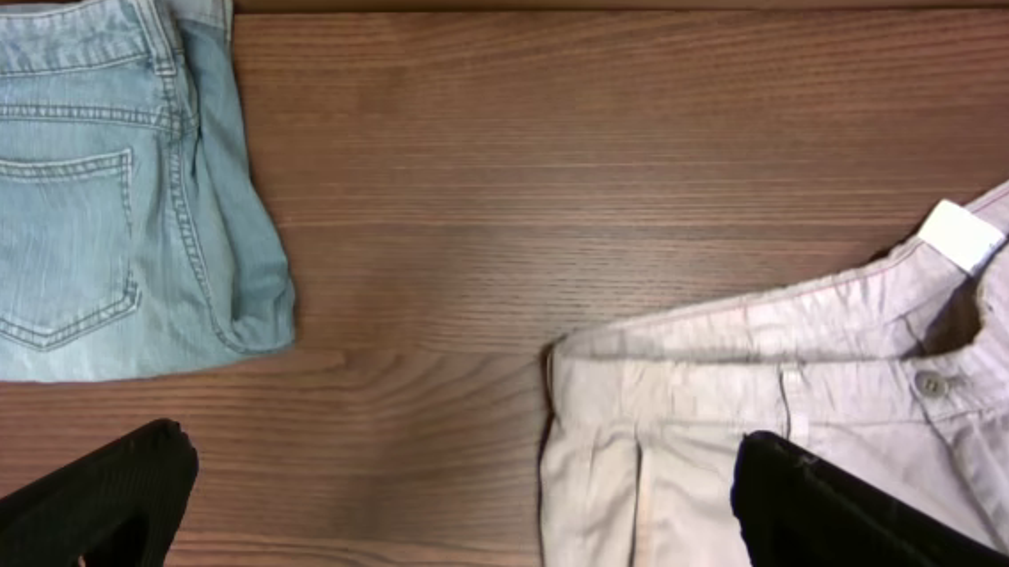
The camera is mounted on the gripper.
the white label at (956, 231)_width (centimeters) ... 4.5
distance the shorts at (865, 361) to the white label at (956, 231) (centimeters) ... 11.1
